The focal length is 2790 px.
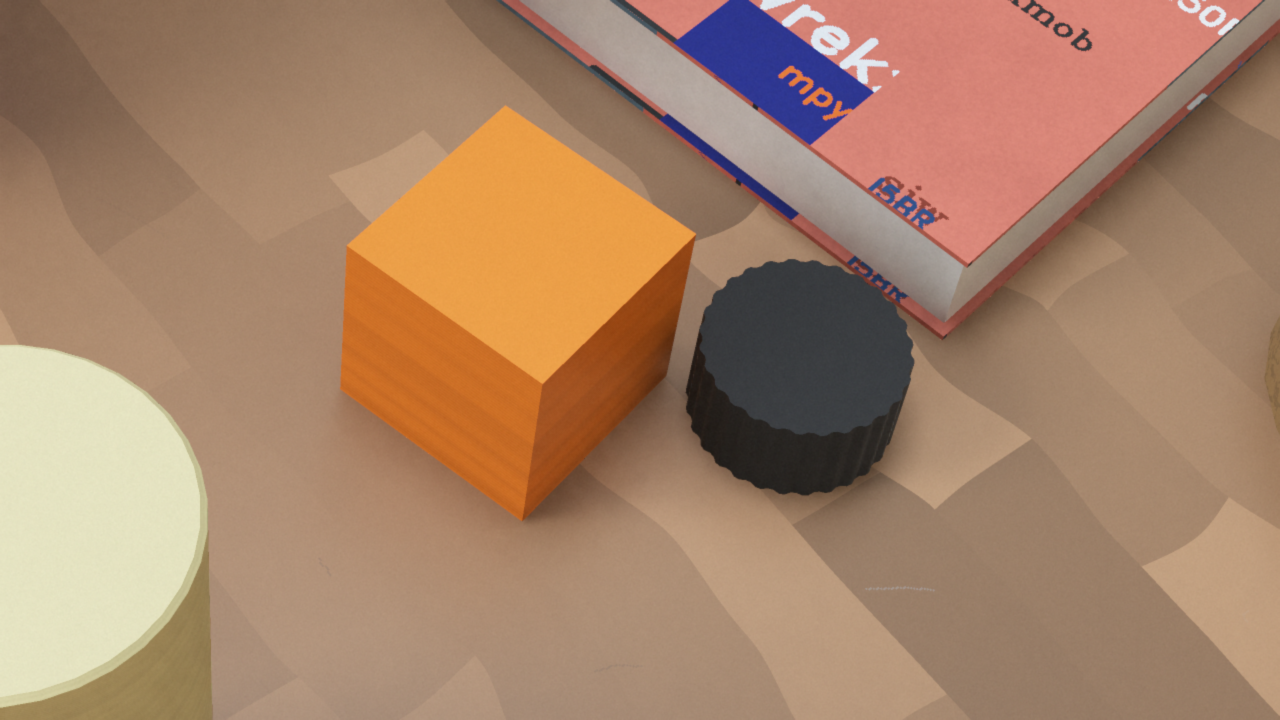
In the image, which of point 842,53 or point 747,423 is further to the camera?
point 842,53

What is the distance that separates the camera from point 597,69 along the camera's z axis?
44.0 cm

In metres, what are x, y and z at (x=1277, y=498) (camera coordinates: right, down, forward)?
(0.093, 0.020, 0.408)

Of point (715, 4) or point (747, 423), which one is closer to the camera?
point (747, 423)

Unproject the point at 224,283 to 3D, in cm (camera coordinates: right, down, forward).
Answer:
(-6.1, -1.1, 40.9)

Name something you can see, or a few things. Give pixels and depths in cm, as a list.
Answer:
- block (512,310): 37.0 cm

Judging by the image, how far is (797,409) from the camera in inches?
15.29

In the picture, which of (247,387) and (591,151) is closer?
(247,387)

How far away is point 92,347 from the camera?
40.0 cm

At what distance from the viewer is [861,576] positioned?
1.285 ft

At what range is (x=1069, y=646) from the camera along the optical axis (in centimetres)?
38.9

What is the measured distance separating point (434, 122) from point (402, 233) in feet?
0.194

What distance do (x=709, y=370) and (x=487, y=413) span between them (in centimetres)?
3.3

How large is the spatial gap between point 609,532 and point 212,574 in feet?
0.181

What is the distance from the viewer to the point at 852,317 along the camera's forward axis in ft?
1.308

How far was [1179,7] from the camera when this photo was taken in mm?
437

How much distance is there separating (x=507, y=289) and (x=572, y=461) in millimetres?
34

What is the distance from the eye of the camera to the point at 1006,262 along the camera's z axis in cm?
42.4
